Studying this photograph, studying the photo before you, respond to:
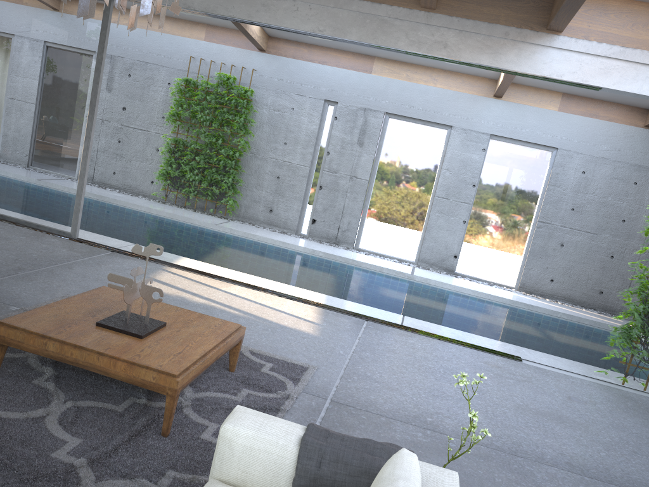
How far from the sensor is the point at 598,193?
9.25 metres

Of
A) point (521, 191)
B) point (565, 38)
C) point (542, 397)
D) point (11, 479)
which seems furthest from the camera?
point (521, 191)

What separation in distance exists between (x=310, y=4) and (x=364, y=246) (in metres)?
5.25

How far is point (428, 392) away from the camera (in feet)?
14.2

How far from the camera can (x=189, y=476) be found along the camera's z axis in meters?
2.63

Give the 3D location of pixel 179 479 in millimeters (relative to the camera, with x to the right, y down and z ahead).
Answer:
(-672, 1088, 2597)

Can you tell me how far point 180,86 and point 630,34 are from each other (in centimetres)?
744

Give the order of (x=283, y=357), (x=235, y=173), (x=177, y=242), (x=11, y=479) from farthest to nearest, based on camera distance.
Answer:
(x=235, y=173) > (x=177, y=242) > (x=283, y=357) > (x=11, y=479)

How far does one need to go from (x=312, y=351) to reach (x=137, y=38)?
8210 mm

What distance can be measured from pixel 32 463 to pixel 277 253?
245 inches

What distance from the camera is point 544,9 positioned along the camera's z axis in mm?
5169

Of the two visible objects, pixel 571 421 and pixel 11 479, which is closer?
pixel 11 479

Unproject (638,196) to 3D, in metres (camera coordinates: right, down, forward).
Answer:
(5.10, -0.76, 9.14)

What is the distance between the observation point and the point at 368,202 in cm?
1002

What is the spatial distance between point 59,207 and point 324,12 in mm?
3733

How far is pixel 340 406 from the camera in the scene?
3740 millimetres

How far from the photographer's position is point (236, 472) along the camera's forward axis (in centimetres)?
219

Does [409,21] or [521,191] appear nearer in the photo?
[409,21]

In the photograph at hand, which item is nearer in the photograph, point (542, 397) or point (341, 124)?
point (542, 397)

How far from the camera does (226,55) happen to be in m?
10.2

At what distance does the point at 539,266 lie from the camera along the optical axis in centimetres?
956

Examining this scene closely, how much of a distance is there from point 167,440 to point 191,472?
29cm

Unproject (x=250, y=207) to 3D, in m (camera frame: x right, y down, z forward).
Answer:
(-1.38, -0.66, 10.43)
